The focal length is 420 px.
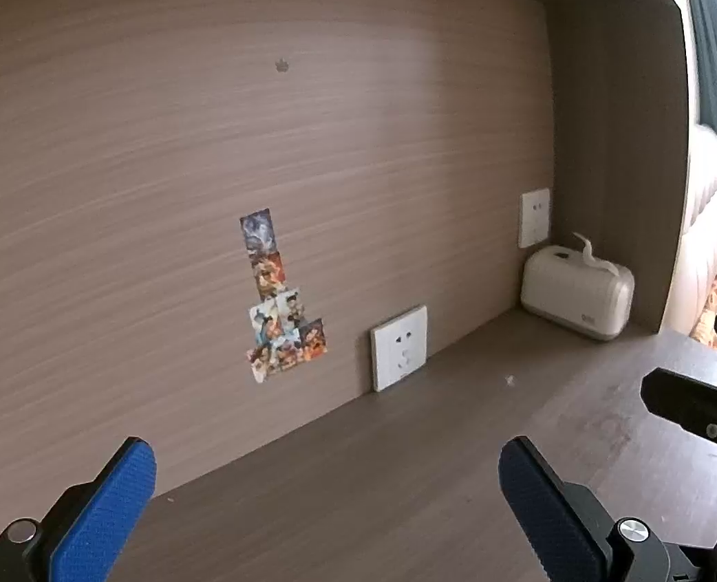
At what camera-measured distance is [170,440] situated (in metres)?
0.352

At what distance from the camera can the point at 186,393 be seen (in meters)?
0.351

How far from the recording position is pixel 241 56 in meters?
0.293

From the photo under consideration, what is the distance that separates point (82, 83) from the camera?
0.226 metres

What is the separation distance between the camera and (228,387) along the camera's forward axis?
0.377 m

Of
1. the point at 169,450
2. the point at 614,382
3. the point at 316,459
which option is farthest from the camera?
the point at 614,382

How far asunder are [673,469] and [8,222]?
632 millimetres

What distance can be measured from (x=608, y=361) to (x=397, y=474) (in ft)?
1.120

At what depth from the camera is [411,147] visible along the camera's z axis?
1.401 feet

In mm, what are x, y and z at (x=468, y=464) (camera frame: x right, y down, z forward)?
(111, 167, 382)

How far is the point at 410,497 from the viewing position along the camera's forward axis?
35.2 centimetres

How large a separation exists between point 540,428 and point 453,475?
11.8cm

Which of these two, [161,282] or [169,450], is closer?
[161,282]

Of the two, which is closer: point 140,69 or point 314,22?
point 140,69

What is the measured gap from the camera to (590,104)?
1.737 feet

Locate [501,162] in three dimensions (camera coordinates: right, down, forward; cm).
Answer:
(19.2, -17.3, 52.7)

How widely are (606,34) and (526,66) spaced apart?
14.8 cm

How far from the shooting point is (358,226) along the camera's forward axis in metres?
0.416

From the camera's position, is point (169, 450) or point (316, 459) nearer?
point (169, 450)

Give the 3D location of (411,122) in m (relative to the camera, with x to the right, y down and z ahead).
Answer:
(0.058, -0.177, 0.417)

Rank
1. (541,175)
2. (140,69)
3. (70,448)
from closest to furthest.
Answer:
(140,69), (70,448), (541,175)

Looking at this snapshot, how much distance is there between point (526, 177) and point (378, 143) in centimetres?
28.8

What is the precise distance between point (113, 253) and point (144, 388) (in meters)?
0.121
